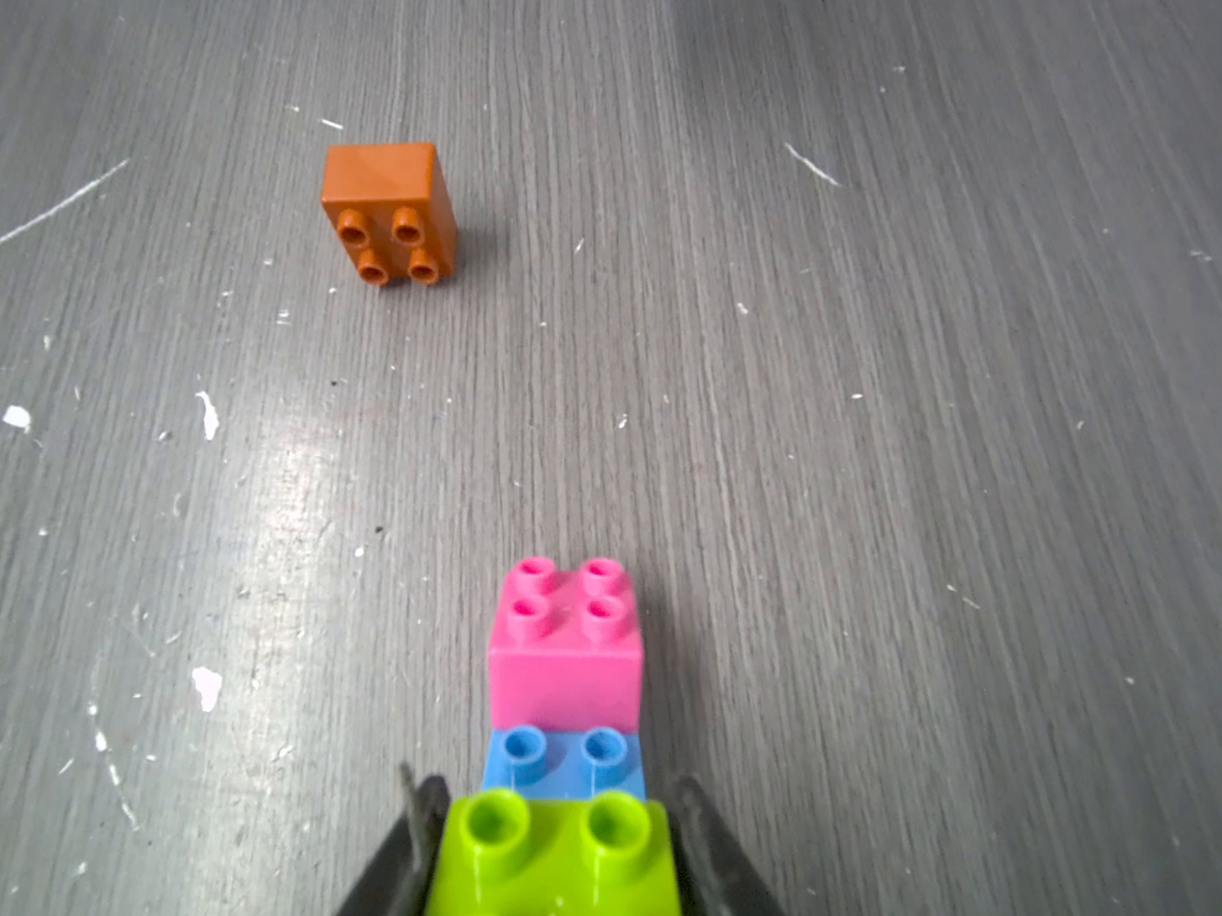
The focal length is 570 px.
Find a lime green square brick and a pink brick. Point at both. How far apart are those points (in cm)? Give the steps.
Lime green square brick: at (558, 880), depth: about 7.0 cm
Pink brick: at (563, 649), depth: about 10.7 cm
Gap across the image: about 1.6 cm
Depth gap = 10.7 - 7.0 = 3.7 cm
Distance = sqrt(gap across the image^2 + depth gap^2) = sqrt(1.6^2 + 3.7^2) = 4.0 cm
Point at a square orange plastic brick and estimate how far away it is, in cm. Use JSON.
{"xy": [384, 197], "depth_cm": 15.8}
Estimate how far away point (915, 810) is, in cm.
13.5
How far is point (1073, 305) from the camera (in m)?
0.179
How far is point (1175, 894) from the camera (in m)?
0.128
